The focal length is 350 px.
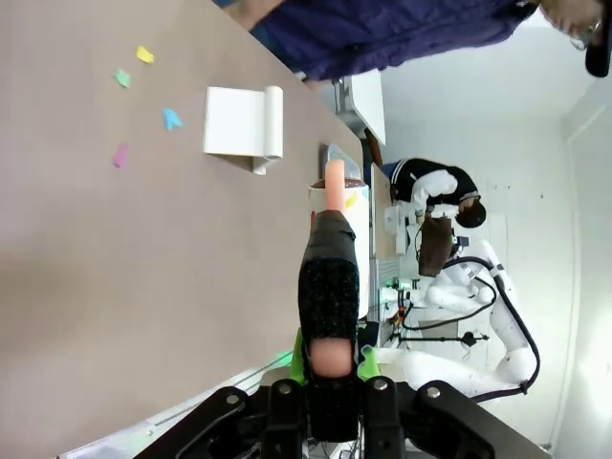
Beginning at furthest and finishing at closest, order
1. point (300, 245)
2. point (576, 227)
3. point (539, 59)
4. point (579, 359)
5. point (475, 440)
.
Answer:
point (576, 227) → point (579, 359) → point (539, 59) → point (300, 245) → point (475, 440)

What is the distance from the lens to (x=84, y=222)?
294 millimetres

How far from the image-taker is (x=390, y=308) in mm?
2184

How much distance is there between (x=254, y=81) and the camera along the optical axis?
0.587m

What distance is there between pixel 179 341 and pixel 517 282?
3781 mm

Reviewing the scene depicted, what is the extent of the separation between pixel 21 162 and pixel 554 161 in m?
4.216

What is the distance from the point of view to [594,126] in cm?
238.1

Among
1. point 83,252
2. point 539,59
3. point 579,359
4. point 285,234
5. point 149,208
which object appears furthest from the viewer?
point 579,359

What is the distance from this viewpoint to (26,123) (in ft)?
0.746

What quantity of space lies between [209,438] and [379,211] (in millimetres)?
2353

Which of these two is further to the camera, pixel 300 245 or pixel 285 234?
pixel 300 245

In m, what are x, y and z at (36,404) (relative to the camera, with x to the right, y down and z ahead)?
(-0.247, 0.155, 0.220)

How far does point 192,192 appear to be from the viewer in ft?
1.454

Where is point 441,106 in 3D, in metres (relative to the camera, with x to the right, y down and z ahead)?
(1.474, -1.400, 3.420)

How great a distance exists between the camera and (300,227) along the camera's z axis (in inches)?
29.49

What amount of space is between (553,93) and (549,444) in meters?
3.861

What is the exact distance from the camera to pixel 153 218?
1.250 ft

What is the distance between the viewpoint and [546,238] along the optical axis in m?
3.127

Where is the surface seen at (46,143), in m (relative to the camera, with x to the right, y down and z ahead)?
(-0.241, -0.084, 0.250)

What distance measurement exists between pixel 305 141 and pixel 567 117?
372.2cm

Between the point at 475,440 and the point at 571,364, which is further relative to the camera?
the point at 571,364

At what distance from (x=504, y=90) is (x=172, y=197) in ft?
11.580

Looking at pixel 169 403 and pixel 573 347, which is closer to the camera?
pixel 169 403
